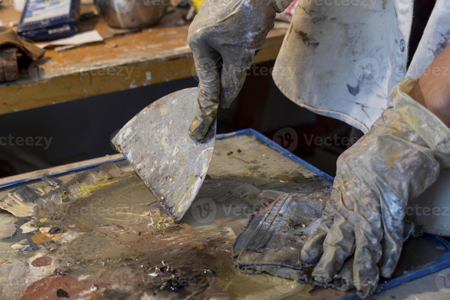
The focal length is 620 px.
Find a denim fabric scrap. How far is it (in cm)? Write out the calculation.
Location: (280, 236)
Edges: (246, 273), (327, 188)
Span in pixels = √((327 − 246)² + (273 − 188)²) = 117 px
Real span ≈ 11.4 cm
Depth = focal length × real span / span in pixels = 620 × 11.4 / 117 = 60.4 cm
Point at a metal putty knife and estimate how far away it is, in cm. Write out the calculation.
Location: (168, 150)
Edges: (160, 98), (178, 220)
Span in pixels = √((178 − 160)² + (220 − 98)²) = 123 px
Real span ≈ 13.6 cm
Depth = focal length × real span / span in pixels = 620 × 13.6 / 123 = 68.6 cm
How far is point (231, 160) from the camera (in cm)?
78.3
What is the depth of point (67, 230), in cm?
64.3
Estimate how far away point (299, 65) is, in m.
0.768
